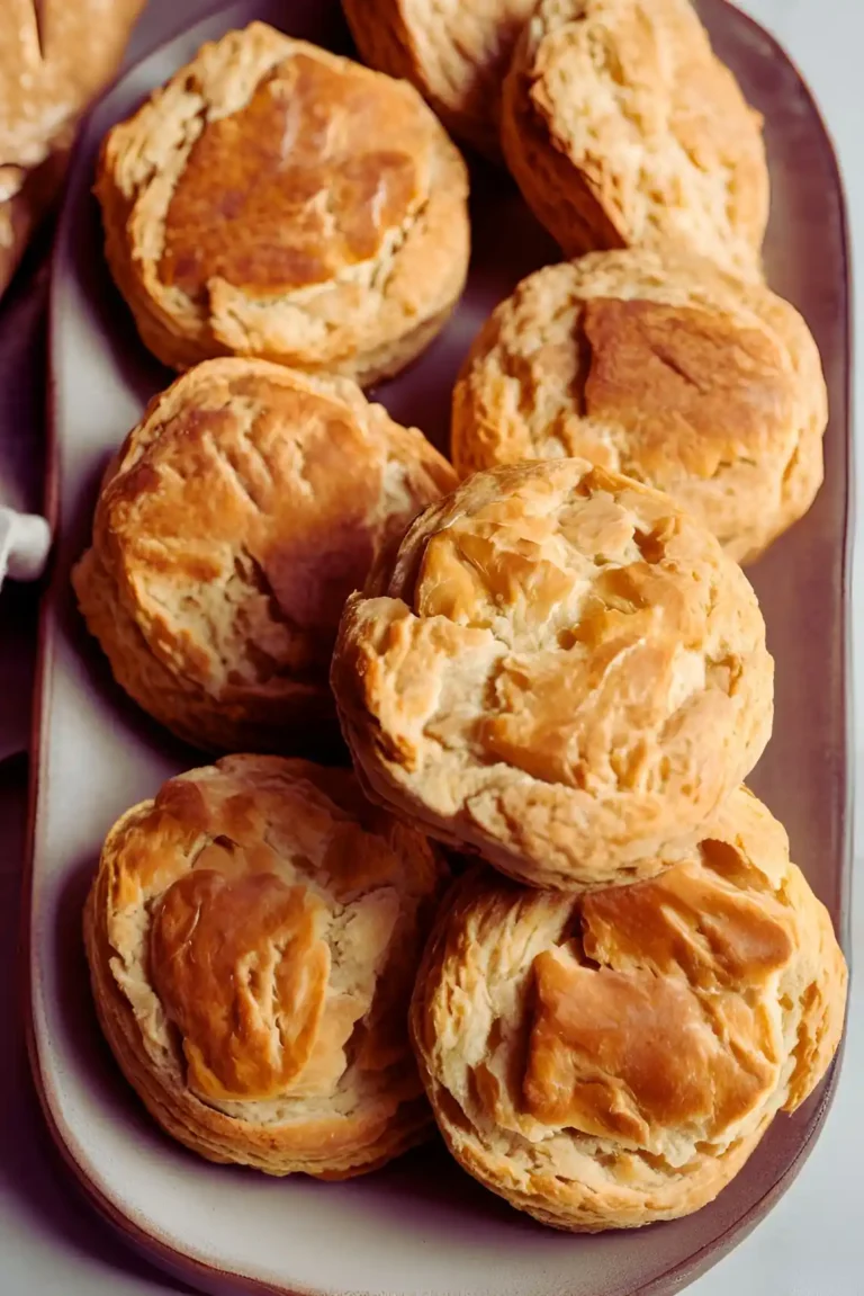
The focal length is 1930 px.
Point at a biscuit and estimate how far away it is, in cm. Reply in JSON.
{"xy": [629, 1026], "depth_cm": 30.2}
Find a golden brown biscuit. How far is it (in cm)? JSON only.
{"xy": [556, 677], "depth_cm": 28.1}
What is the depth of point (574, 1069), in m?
0.30
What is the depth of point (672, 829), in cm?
28.0
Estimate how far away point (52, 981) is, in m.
0.33
